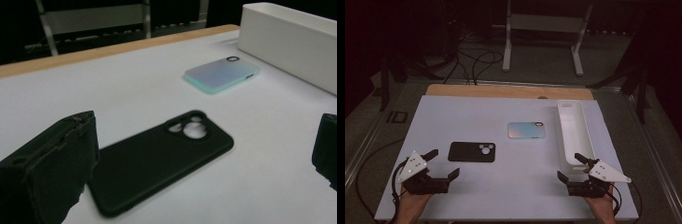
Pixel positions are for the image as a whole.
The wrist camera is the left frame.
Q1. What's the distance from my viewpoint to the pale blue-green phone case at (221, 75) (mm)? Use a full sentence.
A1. In this image, the depth of the pale blue-green phone case at (221, 75) is roughly 384 millimeters.

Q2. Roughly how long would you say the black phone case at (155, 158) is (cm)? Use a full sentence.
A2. From one end to the other, the black phone case at (155, 158) is roughly 15.9 centimeters.

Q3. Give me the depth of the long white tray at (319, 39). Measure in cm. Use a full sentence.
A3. In this image, the depth of the long white tray at (319, 39) is roughly 36.2 centimeters.

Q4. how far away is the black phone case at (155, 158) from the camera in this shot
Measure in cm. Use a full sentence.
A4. Looking through the camera, the black phone case at (155, 158) is about 22.9 centimeters away.

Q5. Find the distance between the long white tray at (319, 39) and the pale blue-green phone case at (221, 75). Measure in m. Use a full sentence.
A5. The real-world distance between the long white tray at (319, 39) and the pale blue-green phone case at (221, 75) is approximately 0.172 meters.

